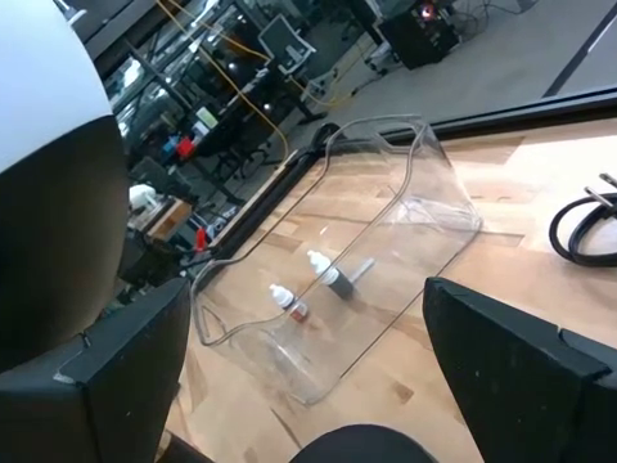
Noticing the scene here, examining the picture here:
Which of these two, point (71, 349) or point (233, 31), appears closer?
point (71, 349)

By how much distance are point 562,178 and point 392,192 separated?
202 millimetres

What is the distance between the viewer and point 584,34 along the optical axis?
7.003 feet

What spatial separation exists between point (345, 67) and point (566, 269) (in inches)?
194.05

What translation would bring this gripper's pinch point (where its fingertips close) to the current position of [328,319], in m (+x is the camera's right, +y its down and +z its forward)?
(0.017, 0.070, 0.315)

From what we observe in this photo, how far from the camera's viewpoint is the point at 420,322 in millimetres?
338

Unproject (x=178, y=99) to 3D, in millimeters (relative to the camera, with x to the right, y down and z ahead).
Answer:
(-1280, -1290, 4005)

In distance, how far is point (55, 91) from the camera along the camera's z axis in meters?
0.112

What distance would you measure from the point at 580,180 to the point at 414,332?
6.68 inches

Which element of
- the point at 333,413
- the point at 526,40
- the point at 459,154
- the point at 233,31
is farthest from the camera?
the point at 233,31

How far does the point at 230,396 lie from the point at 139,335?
1.346 ft

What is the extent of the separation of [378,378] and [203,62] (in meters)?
4.317

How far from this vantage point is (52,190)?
0.108 m

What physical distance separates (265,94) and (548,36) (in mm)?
2762

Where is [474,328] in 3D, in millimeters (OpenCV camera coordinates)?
(36, 21, 93)

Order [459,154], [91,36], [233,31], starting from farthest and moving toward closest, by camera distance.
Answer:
[233,31]
[91,36]
[459,154]

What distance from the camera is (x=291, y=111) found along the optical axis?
468.2cm

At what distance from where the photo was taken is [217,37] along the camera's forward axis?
13.568 ft

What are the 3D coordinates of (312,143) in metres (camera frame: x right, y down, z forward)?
(0.007, -0.170, 0.812)

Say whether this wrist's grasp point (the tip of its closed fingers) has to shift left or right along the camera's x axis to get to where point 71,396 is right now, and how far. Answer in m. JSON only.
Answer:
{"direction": "left", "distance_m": 0.033}

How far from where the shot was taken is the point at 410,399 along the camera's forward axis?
0.965 ft

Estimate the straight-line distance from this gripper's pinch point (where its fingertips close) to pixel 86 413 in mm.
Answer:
64

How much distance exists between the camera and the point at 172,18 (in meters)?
3.912

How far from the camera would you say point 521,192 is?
0.366 meters

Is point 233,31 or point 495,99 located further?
point 233,31

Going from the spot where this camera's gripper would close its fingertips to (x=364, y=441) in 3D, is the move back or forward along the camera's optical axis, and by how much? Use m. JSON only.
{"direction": "forward", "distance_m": 0.149}

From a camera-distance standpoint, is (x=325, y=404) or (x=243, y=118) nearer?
(x=325, y=404)
